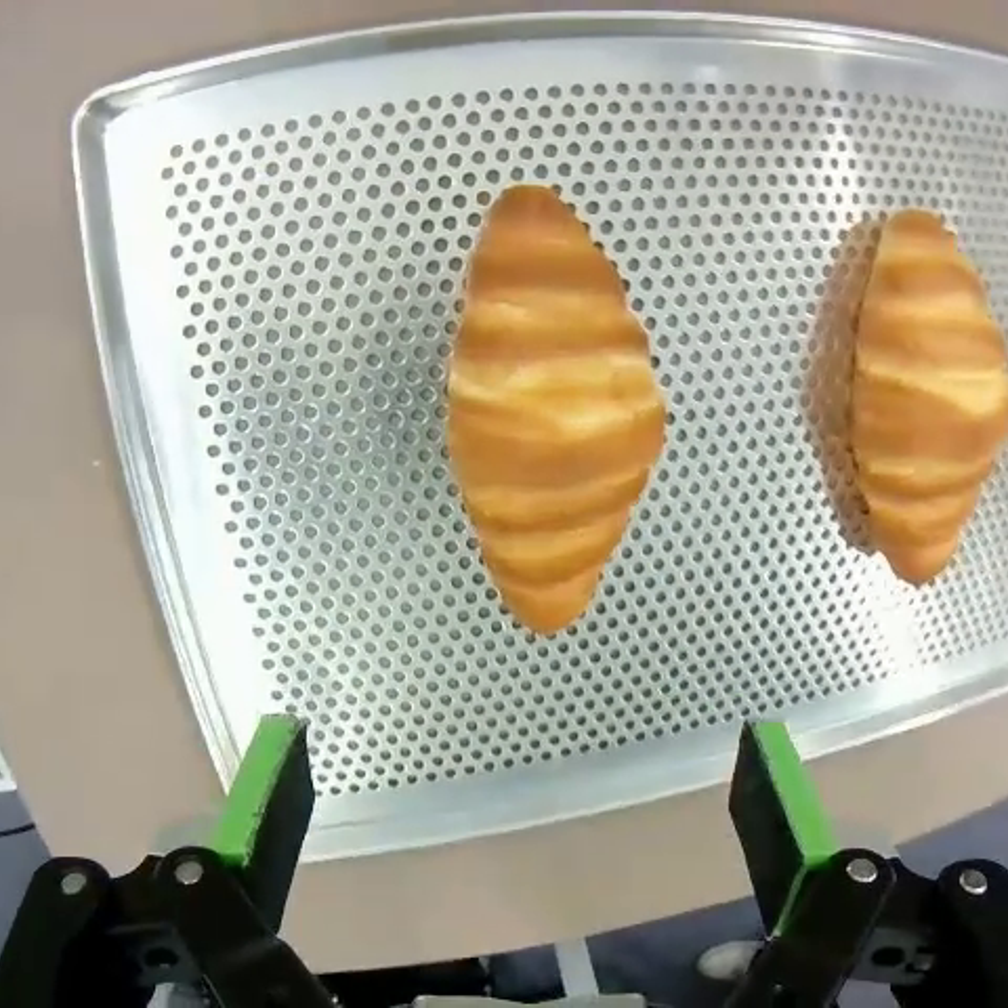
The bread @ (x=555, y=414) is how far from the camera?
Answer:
217 mm
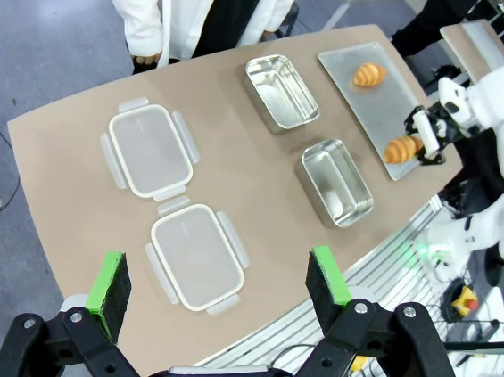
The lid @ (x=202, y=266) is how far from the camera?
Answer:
589 mm
